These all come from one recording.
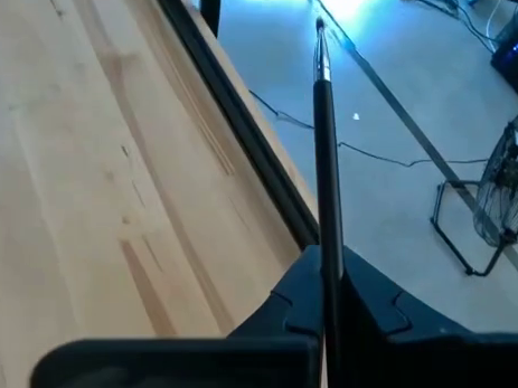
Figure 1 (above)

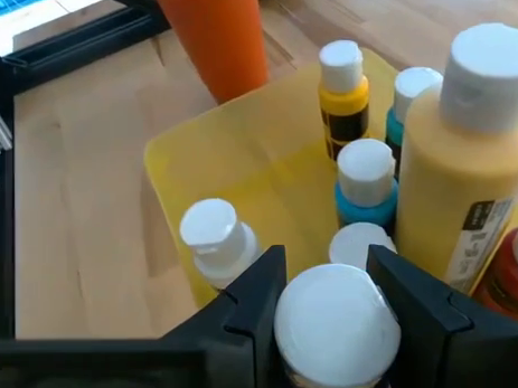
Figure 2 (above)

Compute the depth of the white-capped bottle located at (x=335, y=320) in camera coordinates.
7.4 centimeters
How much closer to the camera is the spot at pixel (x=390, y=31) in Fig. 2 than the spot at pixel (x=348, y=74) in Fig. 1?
146.0 centimeters
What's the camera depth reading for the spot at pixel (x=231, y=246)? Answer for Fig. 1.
32.4 centimeters
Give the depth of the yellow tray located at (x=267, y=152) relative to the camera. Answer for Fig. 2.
31.4 centimeters
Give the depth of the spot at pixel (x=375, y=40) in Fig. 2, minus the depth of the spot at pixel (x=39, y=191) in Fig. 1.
7.5 centimeters
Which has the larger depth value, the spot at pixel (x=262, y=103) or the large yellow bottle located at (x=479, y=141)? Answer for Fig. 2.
The spot at pixel (x=262, y=103)
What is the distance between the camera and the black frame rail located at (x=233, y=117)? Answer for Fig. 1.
39.1 centimeters
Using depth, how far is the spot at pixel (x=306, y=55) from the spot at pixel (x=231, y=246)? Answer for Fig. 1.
174.5 centimeters
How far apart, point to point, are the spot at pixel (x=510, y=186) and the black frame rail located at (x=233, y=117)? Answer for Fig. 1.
126.8 centimeters
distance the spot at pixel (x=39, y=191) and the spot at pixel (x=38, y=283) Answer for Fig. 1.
7.8 centimeters
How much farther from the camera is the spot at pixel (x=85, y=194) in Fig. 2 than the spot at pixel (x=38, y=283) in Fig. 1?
8.0 centimeters
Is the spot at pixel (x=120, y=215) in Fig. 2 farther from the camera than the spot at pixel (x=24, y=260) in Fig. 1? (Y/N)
Y
